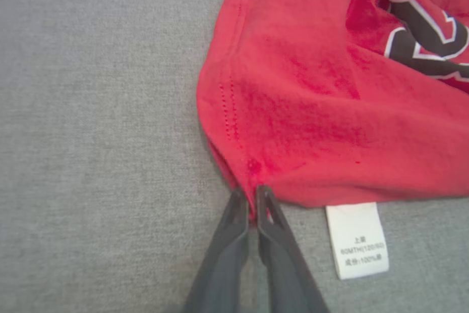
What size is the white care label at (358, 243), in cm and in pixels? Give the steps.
True span ≈ 3.2 cm
Endpoints: (352, 204), (364, 276)
Span in the image = √((364 - 352)² + (276 - 204)²) = 73 px
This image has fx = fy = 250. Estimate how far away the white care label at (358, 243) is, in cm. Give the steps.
Depth = focal length × true span / span in the image = 250 × 3.2 / 73 = 11.0 cm
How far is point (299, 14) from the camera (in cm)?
14.1
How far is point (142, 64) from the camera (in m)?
0.129
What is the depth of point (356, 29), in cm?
16.4
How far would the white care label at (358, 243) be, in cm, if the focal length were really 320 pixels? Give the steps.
Depth = focal length × true span / span in the image = 320 × 3.2 / 73 = 14.0 cm
